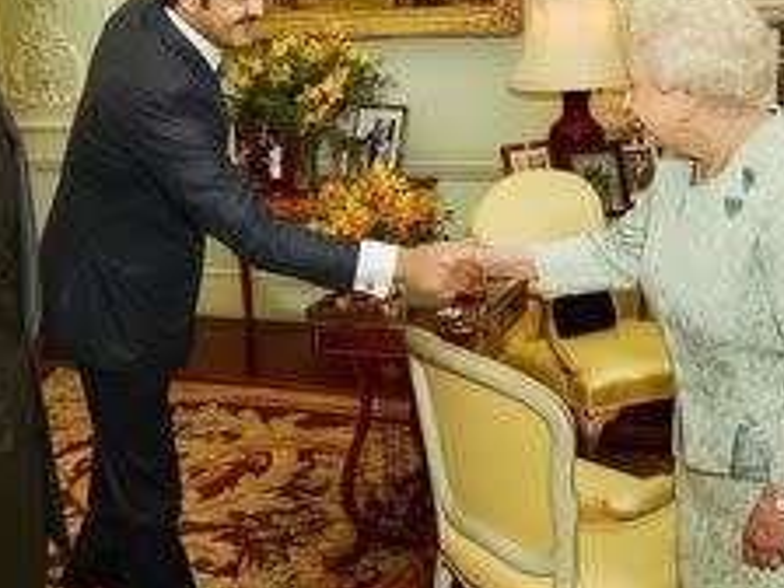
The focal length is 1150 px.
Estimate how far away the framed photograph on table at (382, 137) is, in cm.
545.3
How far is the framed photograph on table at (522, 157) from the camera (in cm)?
508.6
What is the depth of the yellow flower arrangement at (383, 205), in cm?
315.3
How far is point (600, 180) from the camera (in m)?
4.75
